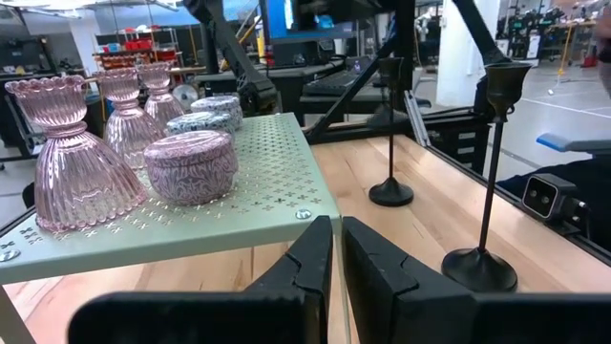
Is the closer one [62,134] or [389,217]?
[62,134]

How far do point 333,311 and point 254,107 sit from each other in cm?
51.9

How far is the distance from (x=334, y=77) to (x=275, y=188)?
1019 mm

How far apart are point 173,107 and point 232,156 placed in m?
0.222

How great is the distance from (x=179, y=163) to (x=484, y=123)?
2.755 ft

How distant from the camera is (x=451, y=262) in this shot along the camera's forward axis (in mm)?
328

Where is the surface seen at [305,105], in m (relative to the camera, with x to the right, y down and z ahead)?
(-0.007, -0.235, 1.046)

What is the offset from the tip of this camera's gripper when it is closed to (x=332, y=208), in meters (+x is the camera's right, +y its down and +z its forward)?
(0.005, 0.002, 0.085)

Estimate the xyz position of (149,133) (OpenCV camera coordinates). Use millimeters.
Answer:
(-160, -42, 309)

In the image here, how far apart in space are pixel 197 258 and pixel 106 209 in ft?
0.654

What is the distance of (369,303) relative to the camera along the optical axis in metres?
0.074

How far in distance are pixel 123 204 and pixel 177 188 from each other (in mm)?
45

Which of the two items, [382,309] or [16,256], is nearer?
[382,309]

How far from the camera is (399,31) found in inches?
28.05

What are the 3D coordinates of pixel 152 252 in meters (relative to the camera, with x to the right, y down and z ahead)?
(-0.092, 0.046, 0.182)

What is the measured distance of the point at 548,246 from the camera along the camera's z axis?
347 millimetres

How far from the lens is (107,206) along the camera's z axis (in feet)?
0.680

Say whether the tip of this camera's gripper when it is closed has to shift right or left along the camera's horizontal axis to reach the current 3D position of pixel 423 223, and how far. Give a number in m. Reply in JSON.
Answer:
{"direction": "right", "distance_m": 0.145}

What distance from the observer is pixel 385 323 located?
0.064 meters

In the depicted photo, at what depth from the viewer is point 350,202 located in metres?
0.498

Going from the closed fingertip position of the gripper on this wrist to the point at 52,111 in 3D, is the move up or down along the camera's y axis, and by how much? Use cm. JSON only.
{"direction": "up", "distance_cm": 5.9}

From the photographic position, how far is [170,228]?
0.633 ft

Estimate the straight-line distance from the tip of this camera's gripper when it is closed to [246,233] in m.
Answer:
0.088

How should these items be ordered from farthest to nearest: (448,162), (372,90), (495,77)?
1. (372,90)
2. (448,162)
3. (495,77)

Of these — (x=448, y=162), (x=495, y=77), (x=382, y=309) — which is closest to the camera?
(x=382, y=309)

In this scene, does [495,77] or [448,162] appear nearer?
[495,77]

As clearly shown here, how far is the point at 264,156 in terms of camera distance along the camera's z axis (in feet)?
0.939
